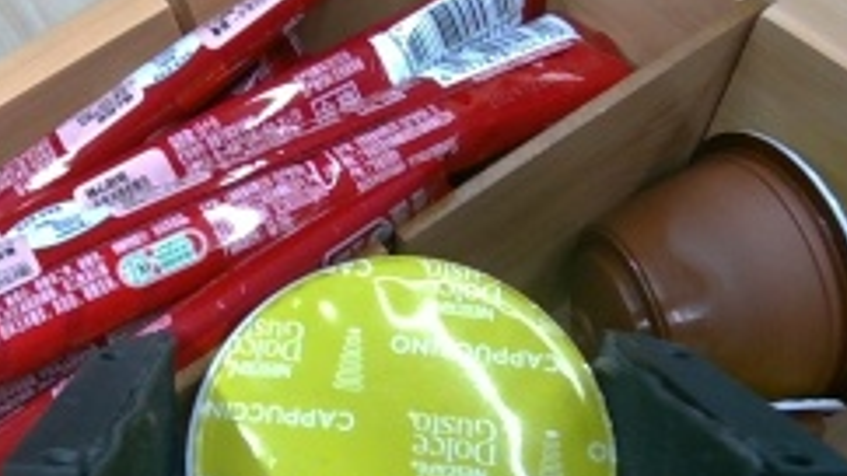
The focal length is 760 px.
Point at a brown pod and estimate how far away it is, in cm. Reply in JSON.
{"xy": [733, 271], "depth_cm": 11.8}
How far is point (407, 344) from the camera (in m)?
0.09
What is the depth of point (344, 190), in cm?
11.8
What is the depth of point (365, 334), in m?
0.09
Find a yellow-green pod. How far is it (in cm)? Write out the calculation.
Position in the image: (400, 467)
Endpoints: (190, 467), (614, 467)
Span in the image = 614 − 190 = 424 px
Actual span ≈ 4.5 cm
Distance from the camera = focal length × actual span ÷ span in the image = 760 × 4.5 ÷ 424 = 8.1 cm
